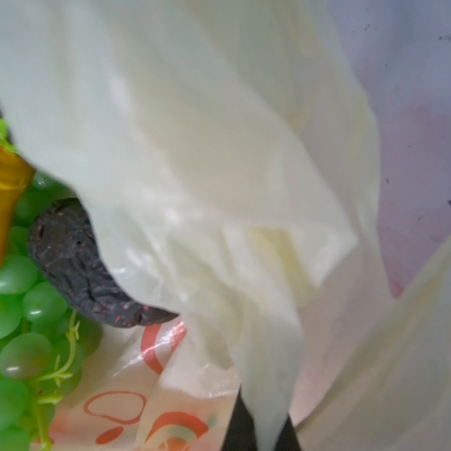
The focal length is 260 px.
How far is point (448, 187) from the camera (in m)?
0.11
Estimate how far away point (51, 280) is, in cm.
11.1
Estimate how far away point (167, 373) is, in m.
0.14
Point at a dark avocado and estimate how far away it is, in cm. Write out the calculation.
Location: (64, 253)
Edges: (40, 214), (136, 325)
Size in pixels = √((136 - 40)² + (325 - 214)²) = 147 px
Actual size ≈ 6.1 cm
Distance from the camera = focal length × actual size / size in pixels = 260 × 6.1 / 147 = 10.8 cm
